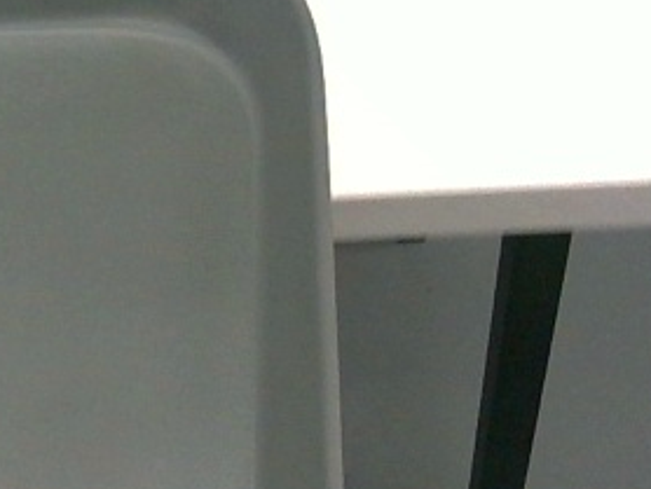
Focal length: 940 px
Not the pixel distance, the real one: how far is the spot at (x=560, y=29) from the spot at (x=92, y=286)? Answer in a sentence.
The real-world distance between the spot at (x=560, y=29) and the spot at (x=92, y=286) is approximately 25.1 cm.
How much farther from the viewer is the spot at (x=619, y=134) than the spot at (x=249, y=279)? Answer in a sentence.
The depth of the spot at (x=619, y=134) exceeds that of the spot at (x=249, y=279) by 17.7 cm.
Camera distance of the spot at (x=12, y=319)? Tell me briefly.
The spot at (x=12, y=319) sits 11.8 cm from the camera.
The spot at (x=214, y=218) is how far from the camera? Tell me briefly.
The spot at (x=214, y=218) sits 12.9 cm from the camera.
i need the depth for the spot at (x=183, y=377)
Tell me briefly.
The depth at the spot at (x=183, y=377) is 11.5 cm.
